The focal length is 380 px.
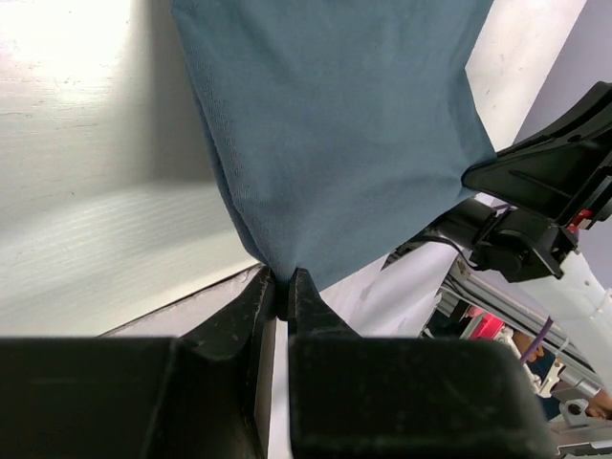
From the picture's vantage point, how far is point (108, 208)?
0.546 ft

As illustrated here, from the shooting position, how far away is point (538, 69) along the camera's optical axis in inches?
20.52

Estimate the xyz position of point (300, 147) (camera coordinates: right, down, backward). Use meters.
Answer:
(0.001, -0.043, -0.188)

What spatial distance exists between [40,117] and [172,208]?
0.07m

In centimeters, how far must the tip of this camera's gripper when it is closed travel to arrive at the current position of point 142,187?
8.1

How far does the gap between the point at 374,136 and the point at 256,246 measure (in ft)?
0.41

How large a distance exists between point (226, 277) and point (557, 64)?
2.135ft

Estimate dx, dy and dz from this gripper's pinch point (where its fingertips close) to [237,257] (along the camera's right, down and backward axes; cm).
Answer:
(-3.6, 0.0, -10.3)

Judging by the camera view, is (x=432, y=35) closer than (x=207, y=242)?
No

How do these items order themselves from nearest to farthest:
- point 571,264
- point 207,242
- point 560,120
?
point 207,242
point 560,120
point 571,264

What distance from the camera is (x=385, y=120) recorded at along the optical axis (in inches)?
9.43

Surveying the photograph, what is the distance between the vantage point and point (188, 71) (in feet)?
0.49

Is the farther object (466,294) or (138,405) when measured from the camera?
(466,294)

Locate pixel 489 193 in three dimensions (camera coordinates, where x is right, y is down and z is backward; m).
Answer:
(0.158, -0.033, -0.309)

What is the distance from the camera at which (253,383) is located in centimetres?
7.6

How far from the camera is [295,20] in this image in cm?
17.7

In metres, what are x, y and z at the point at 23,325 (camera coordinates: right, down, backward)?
(-0.123, 0.041, -0.166)

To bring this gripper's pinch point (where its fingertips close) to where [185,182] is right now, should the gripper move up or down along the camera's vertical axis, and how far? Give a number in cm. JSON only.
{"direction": "up", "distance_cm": 4.3}

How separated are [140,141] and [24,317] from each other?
9.4 cm

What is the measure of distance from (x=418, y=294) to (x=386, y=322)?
4.01 inches

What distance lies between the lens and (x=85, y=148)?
14.6 centimetres

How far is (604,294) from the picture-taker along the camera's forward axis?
42.7 cm

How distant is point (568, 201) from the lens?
0.950ft

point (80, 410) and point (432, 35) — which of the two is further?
point (432, 35)

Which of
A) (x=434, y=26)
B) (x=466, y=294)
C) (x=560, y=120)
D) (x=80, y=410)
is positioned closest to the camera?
(x=80, y=410)

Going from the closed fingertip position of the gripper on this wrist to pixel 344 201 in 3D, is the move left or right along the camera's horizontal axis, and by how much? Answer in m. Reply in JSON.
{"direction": "right", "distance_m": 0.030}

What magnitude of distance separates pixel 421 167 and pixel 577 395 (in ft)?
2.65
